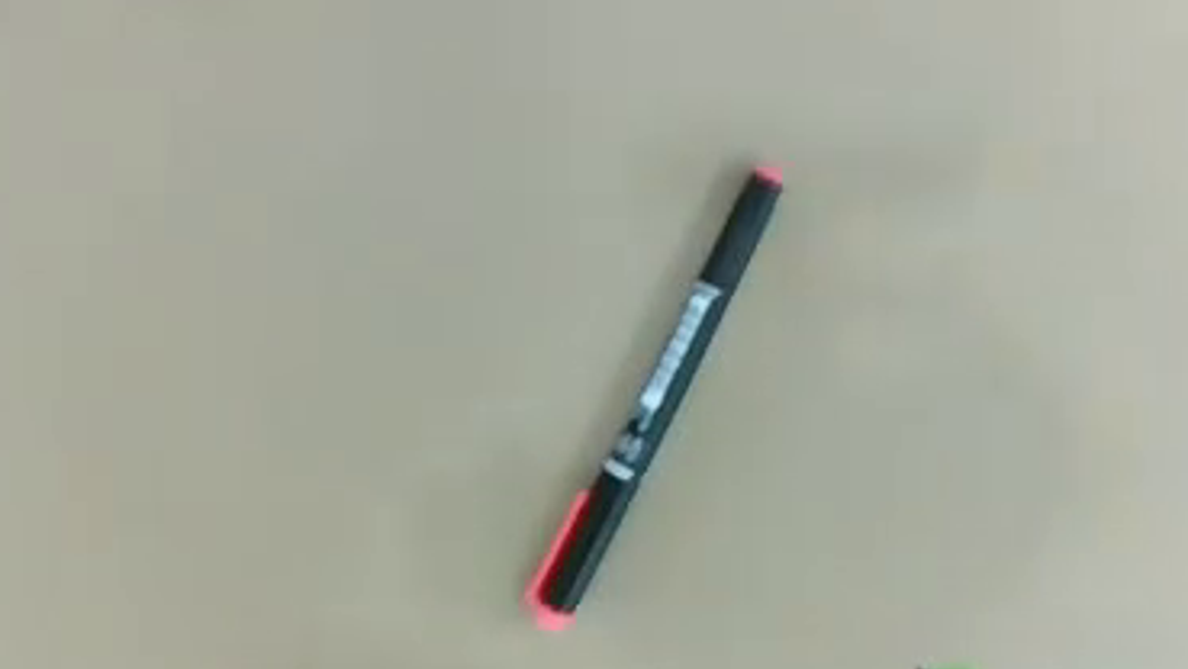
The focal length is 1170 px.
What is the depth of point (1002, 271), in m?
0.310
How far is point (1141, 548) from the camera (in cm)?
33.2
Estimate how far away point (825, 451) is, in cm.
31.7
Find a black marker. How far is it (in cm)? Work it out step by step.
Position in the image: (600, 506)
Edges: (539, 622), (776, 172)
Size in pixels = √((776 − 539)² + (622 − 172)²) = 509 px
Physical size ≈ 13.5 cm
Depth = focal length × physical size / size in pixels = 1170 × 13.5 / 509 = 31.0 cm
